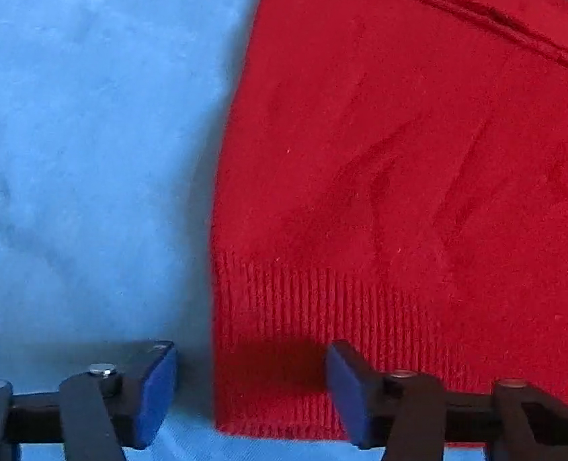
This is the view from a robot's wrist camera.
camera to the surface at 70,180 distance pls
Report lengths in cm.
It's 18.4 centimetres away.
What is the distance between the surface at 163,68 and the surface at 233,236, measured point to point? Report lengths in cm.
About 10.7 centimetres.
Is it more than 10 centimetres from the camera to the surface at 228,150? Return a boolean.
true
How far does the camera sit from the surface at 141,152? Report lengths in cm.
That's 20.2 centimetres.
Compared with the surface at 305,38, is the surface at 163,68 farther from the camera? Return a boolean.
false
